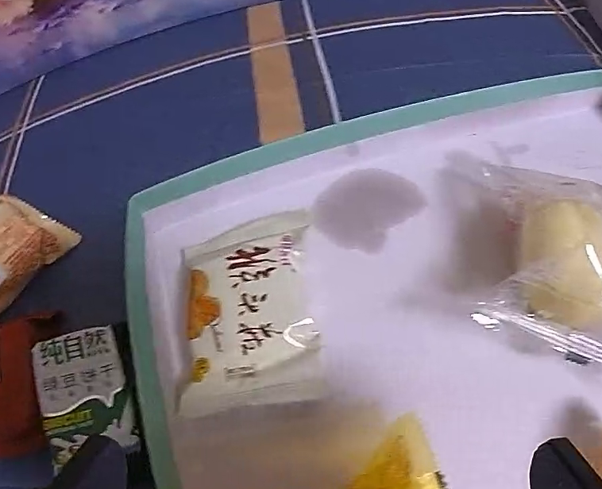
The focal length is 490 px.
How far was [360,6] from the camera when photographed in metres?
0.347

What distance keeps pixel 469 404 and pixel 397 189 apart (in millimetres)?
115

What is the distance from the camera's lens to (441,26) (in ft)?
1.056

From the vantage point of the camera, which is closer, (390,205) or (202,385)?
(202,385)

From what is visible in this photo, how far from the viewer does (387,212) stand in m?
0.243

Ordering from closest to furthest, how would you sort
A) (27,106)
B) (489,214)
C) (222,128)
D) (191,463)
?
(191,463), (489,214), (222,128), (27,106)

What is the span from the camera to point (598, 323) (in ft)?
0.535

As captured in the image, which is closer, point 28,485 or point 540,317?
point 540,317

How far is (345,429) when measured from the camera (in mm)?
192

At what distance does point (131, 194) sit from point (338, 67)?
0.512 feet

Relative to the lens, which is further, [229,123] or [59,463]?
[229,123]

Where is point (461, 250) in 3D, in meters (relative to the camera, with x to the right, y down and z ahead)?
(0.077, 0.002, 0.226)

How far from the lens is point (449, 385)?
0.636 feet

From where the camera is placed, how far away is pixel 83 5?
0.345m

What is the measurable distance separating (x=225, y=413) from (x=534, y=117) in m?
0.235

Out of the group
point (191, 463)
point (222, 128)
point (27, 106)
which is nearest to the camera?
point (191, 463)

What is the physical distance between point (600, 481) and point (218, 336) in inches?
6.33

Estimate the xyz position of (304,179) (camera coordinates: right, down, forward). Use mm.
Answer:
(2, -35, 260)

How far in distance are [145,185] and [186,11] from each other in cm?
17.8

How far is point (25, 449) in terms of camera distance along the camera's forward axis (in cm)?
20.0

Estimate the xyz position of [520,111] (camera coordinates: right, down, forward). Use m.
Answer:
(0.125, -0.080, 0.255)

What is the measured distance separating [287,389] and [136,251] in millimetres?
100

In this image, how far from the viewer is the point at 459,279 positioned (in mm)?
218
